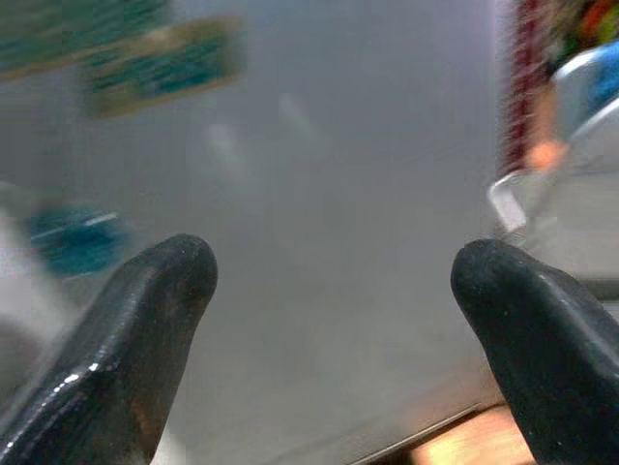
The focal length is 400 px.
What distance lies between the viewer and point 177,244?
8.8 centimetres

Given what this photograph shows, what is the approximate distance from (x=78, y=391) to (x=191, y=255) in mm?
37

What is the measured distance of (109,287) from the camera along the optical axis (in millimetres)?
69

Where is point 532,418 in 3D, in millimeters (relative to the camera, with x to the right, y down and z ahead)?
(42, 35, 74)

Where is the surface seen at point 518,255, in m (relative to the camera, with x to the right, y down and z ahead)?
(0.046, 0.005, 0.086)

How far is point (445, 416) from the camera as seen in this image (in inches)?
27.89

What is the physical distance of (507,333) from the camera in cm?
7.9

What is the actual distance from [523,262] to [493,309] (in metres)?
0.012

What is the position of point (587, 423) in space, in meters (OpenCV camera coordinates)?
(0.043, 0.030, 0.060)

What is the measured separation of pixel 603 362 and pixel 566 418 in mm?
12

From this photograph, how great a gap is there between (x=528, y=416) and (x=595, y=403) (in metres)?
0.019

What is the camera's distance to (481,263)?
0.305ft

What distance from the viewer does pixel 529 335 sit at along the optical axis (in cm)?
7.2

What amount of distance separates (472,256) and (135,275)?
7.6 cm

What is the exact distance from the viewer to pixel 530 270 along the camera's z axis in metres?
0.076

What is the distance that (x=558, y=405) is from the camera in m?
0.066

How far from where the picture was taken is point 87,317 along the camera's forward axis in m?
0.062
